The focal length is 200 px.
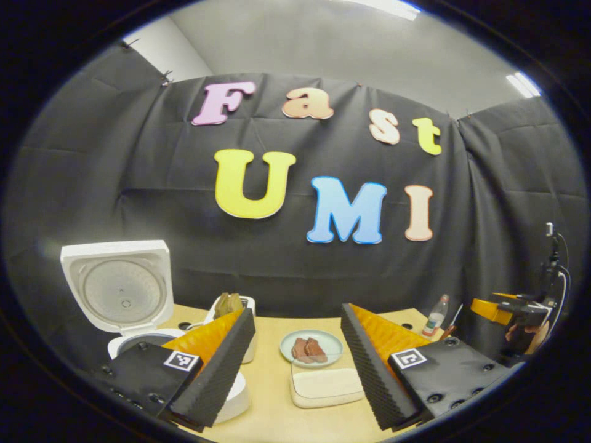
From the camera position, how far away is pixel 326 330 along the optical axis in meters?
0.700

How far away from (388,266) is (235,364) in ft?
3.040

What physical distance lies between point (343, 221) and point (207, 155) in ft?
2.336

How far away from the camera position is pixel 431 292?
864 mm

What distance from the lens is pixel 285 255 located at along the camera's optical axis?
835mm

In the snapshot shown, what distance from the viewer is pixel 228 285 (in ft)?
2.664

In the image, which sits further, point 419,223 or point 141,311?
point 419,223

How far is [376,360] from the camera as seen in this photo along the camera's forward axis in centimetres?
6.5

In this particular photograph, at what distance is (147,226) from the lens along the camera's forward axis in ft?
2.450

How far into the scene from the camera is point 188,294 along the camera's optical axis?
0.781 metres

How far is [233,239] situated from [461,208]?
1.245 meters

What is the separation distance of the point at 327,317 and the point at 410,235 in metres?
0.622

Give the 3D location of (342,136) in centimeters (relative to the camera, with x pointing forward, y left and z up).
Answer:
(83.2, -22.2, 45.6)

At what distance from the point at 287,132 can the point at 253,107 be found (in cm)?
24.7

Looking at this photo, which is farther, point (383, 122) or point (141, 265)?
point (383, 122)

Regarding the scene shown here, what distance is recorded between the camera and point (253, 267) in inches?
32.48

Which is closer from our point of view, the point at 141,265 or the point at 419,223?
the point at 141,265

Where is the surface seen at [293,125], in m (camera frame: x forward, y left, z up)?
(0.827, 0.010, 0.519)

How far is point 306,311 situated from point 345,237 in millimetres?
448

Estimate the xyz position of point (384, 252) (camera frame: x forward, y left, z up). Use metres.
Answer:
(0.852, -0.422, -0.166)

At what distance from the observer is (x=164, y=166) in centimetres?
76.4
